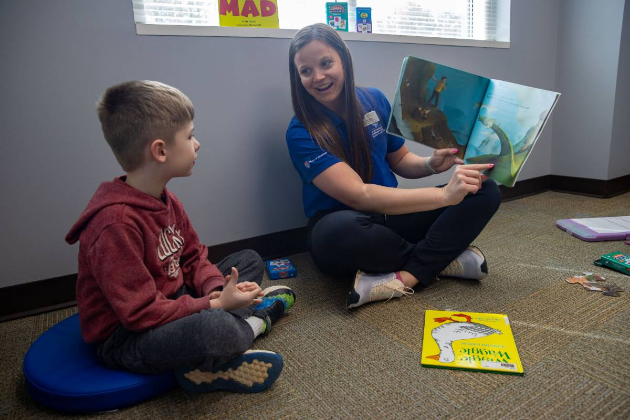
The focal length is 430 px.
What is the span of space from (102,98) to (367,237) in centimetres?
70

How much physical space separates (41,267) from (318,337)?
0.84m

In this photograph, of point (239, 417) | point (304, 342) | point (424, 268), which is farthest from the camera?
point (424, 268)

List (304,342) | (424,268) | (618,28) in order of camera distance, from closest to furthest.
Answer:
(304,342) < (424,268) < (618,28)

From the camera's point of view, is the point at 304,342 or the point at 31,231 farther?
the point at 31,231

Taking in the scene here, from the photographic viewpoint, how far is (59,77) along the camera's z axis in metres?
1.19

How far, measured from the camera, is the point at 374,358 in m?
0.91

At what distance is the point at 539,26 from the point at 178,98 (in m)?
2.18

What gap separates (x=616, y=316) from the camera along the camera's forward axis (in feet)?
3.34

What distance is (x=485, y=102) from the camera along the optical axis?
3.58 ft

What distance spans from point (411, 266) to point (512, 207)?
3.91ft

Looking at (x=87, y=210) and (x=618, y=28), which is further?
(x=618, y=28)

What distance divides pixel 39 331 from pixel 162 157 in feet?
2.22

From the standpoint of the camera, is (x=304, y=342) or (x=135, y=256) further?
(x=304, y=342)

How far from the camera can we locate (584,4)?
7.25ft

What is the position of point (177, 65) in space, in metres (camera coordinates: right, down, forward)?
(-0.43, -0.45, 1.34)

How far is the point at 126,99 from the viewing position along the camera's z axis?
820 mm

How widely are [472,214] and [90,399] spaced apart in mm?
1000

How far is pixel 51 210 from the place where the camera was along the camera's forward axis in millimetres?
1234

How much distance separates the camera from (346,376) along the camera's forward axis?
0.86 meters

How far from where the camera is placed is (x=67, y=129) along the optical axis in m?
1.22

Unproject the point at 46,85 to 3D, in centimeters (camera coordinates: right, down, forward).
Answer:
(-74, -34, 118)

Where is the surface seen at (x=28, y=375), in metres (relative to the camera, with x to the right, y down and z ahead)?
(-0.56, 0.32, 0.83)
